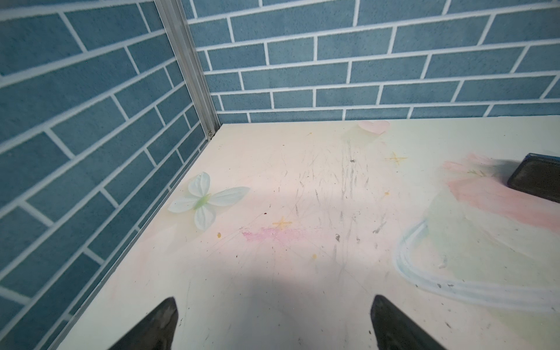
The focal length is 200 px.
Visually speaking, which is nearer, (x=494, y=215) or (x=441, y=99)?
(x=494, y=215)

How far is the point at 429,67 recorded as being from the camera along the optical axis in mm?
330

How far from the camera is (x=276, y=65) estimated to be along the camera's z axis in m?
0.362

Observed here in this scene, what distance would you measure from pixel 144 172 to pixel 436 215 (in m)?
0.428

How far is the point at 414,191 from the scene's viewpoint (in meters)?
0.243

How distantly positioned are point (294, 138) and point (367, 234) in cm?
21.2

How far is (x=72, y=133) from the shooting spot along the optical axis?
0.246 metres

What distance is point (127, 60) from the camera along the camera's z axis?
306mm

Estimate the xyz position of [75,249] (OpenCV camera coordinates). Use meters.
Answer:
(-0.256, 0.075, 0.253)

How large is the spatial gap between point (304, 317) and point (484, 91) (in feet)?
1.501

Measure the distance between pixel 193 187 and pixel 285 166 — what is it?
0.467 feet

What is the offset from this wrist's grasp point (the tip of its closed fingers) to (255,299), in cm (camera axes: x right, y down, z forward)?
(-1.7, 4.7, 8.7)

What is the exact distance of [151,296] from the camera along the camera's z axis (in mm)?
195

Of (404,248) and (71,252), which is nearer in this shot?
(404,248)

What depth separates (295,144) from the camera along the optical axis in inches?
13.75

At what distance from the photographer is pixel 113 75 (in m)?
0.287

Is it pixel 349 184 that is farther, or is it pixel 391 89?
pixel 391 89

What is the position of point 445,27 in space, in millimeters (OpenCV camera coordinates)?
(260, -226, 297)

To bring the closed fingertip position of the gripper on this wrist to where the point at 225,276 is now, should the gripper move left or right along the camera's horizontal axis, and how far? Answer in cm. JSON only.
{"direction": "left", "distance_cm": 5.0}

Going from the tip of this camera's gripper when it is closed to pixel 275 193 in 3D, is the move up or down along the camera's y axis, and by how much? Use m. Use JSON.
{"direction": "up", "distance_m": 0.042}

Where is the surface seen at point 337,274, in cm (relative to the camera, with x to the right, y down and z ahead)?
(6.0, 7.8, 18.7)

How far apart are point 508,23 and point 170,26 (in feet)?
1.694

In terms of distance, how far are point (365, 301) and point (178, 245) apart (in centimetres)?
20.3

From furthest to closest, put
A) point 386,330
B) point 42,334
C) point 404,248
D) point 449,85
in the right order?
point 449,85, point 42,334, point 404,248, point 386,330

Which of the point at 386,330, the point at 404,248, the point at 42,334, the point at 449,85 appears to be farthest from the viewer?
the point at 449,85

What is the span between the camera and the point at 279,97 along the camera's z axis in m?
0.398

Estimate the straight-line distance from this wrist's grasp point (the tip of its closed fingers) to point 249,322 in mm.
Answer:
98
